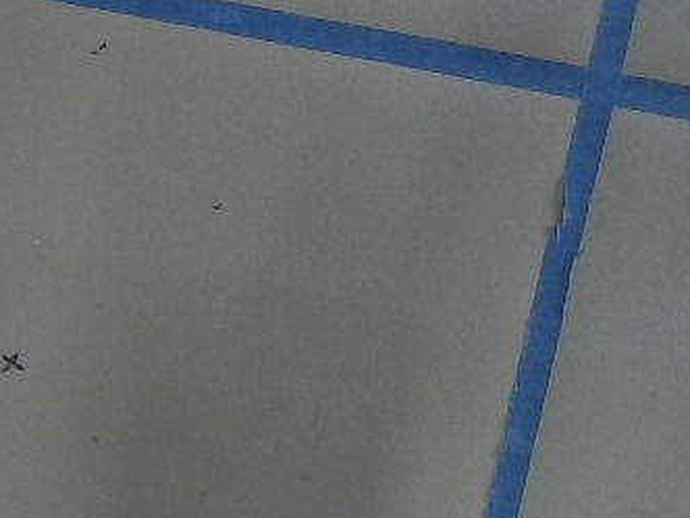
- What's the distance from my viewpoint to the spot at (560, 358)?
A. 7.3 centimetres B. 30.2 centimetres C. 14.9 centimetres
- B
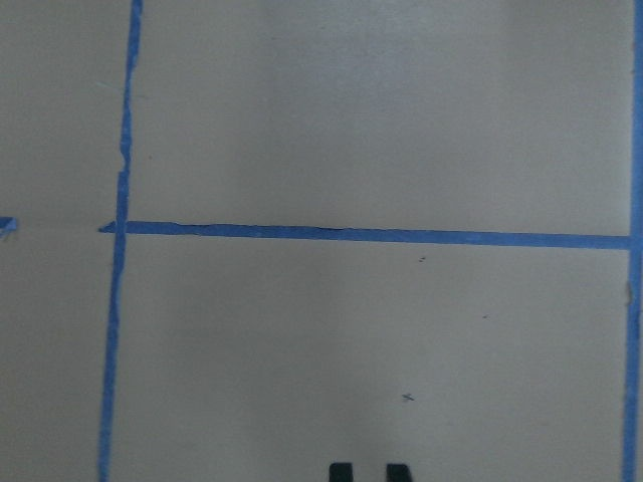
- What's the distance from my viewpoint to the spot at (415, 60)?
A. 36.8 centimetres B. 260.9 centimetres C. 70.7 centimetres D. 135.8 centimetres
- A
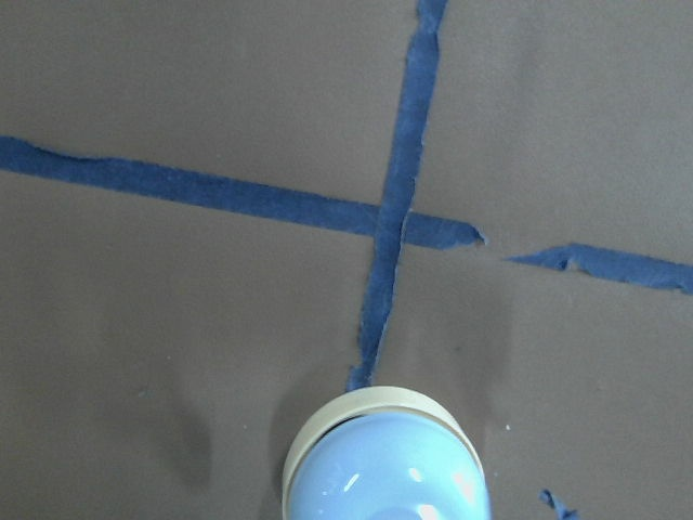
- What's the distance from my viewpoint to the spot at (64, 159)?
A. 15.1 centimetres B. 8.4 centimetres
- A
